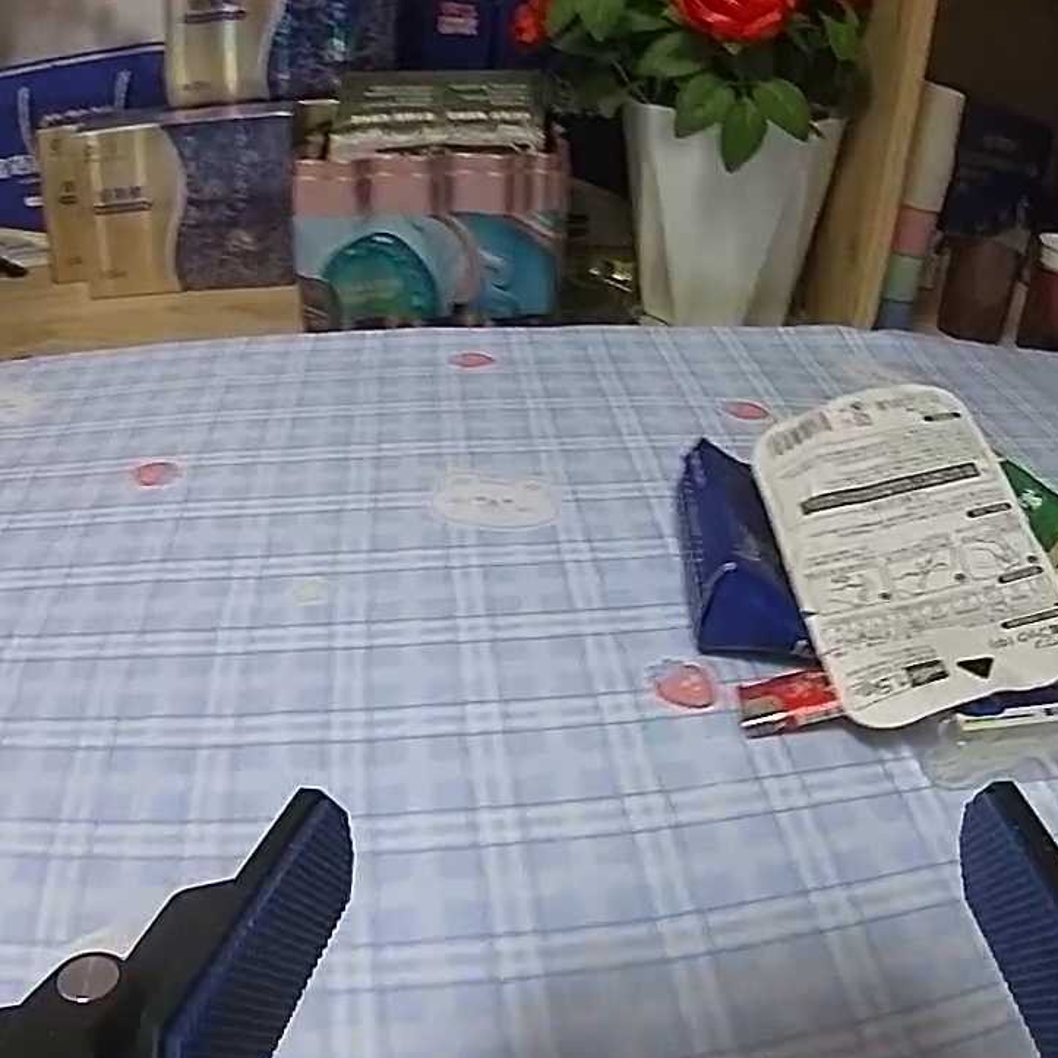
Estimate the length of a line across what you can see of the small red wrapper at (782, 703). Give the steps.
Physical span ≈ 3.7 cm
Edges: (739, 715), (834, 691)
Span in pixels = √((834 - 739)² + (715 - 691)²) = 98 px
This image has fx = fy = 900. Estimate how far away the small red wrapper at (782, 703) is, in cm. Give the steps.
Distance = focal length × physical span / span in pixels = 900 × 3.7 / 98 = 34.0 cm
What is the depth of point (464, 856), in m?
0.281
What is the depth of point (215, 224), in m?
0.699
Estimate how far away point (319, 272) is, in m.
0.606
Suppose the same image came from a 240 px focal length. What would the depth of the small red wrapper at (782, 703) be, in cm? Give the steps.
Distance = focal length × physical span / span in pixels = 240 × 3.7 / 98 = 9.1 cm
